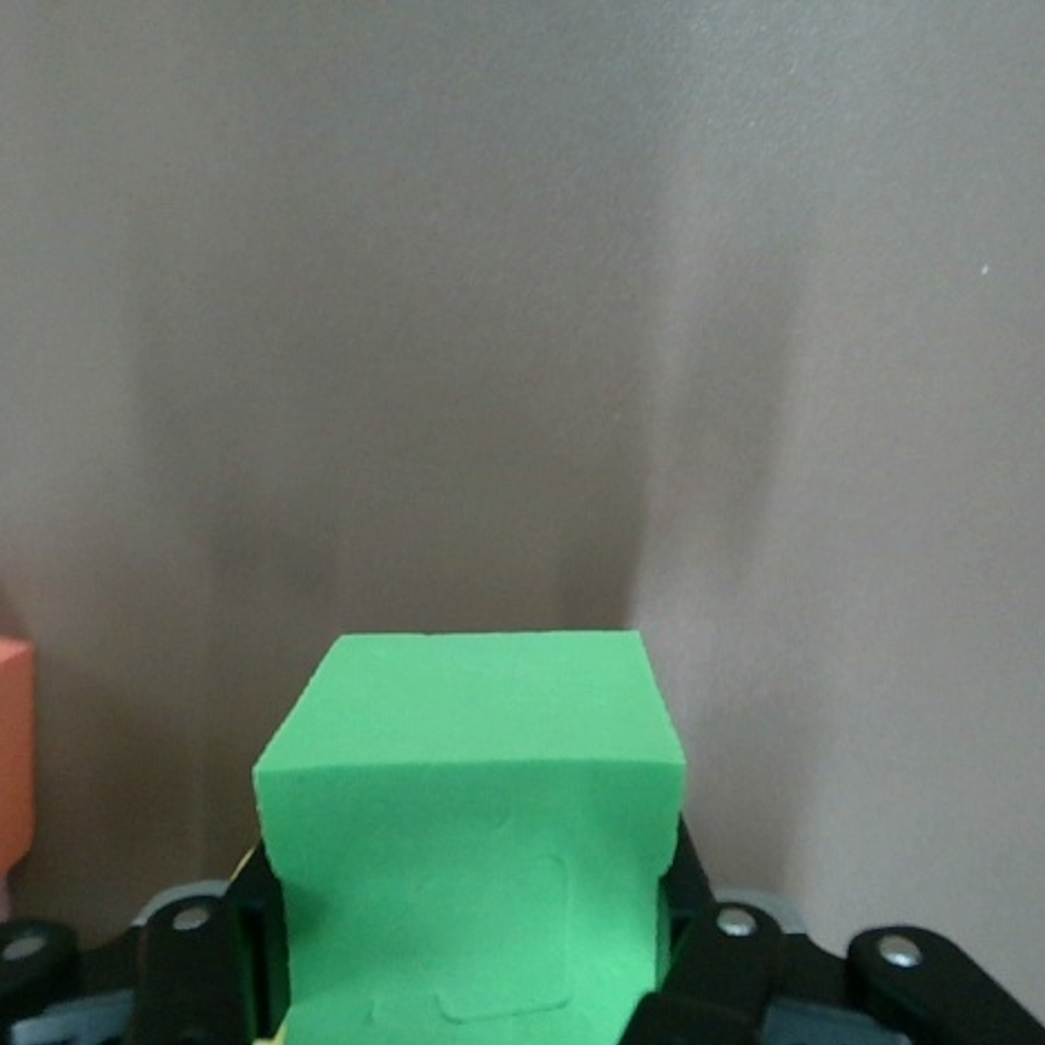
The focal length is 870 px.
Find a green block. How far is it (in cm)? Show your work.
Pixel: (473, 792)
Edges: (268, 851), (671, 851)
Size in pixels = 671 - 268 = 403 px
Physical size ≈ 5.8 cm
Distance from the camera = focal length * physical size / size in pixels = 870 * 5.8 / 403 = 12.5 cm
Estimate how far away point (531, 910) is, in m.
0.124
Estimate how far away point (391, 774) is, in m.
0.120
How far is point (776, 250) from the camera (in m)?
0.187
